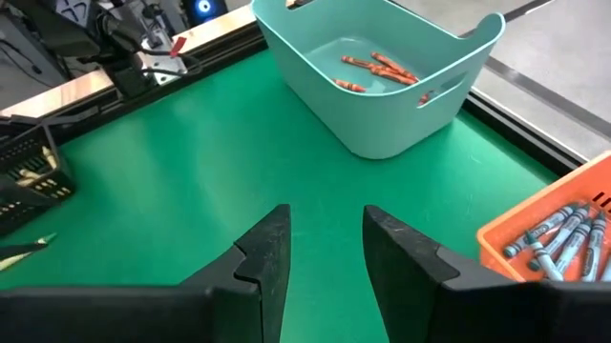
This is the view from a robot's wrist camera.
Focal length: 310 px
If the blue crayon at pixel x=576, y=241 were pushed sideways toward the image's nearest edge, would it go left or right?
right
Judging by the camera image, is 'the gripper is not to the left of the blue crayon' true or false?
false
